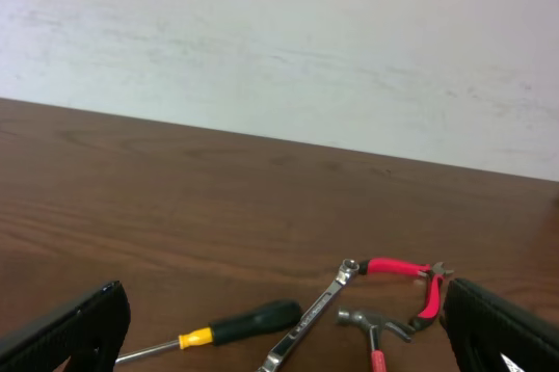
Query: If the wrist rolled 180 degrees so the camera is upside down, would the hammer near column 371, row 321 show up to the right or left of the screwdriver near column 274, row 316?
Result: Left
Query: When pixel columns are numbered from the left, which object has the smaller column index, the hammer near column 371, row 321 or the screwdriver near column 274, row 316?
Result: The screwdriver
